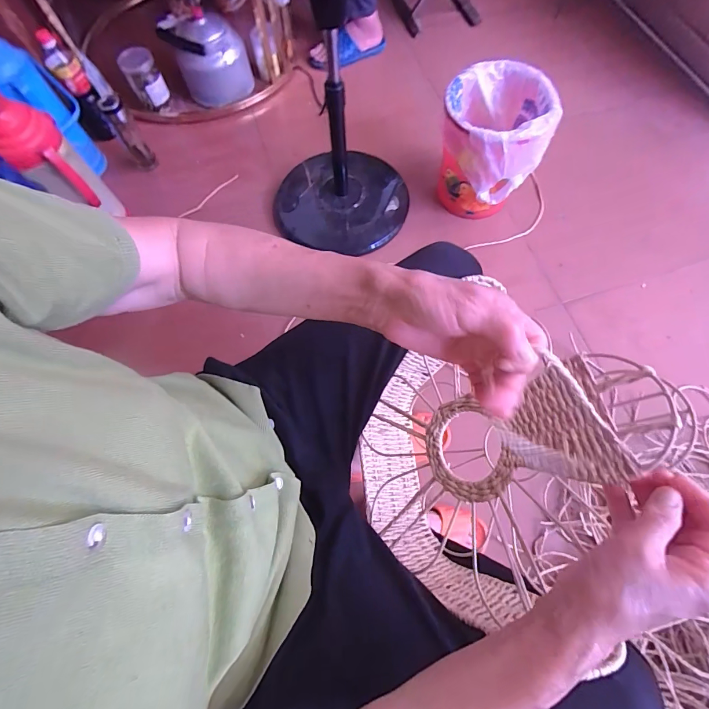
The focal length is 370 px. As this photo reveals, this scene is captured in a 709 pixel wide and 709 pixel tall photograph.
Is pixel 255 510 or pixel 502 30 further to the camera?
pixel 502 30

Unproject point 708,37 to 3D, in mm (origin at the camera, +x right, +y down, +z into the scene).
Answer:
(1117, -1000, 1176)

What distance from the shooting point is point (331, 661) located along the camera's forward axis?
1.043 feet

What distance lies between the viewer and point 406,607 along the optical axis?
1.149 feet

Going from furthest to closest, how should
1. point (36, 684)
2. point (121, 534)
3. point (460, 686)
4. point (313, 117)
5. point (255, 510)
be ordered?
point (313, 117) → point (255, 510) → point (460, 686) → point (121, 534) → point (36, 684)

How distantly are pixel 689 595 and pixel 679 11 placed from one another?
178.2 cm

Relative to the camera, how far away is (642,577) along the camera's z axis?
0.782 ft

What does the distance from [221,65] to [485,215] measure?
850mm

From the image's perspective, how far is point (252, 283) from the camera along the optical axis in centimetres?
32.9

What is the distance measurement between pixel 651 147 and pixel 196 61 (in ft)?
4.28

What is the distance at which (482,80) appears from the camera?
2.856ft

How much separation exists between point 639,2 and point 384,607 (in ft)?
6.40

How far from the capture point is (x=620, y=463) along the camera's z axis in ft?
0.97

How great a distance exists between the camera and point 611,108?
1.10m

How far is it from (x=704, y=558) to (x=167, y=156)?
142.7 centimetres

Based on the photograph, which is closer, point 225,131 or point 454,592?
point 454,592

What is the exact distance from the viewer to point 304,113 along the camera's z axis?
1125 mm

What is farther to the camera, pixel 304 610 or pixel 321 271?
pixel 304 610

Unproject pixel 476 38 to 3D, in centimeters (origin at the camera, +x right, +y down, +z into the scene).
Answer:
(42.3, -109.5, 129.4)

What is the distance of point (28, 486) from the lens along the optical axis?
0.17 m

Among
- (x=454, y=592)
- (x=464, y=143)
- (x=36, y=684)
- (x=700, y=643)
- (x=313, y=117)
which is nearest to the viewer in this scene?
(x=36, y=684)

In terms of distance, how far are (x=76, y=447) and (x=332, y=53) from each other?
80.0 centimetres

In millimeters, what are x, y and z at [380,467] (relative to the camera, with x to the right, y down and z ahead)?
(37, 161, 521)
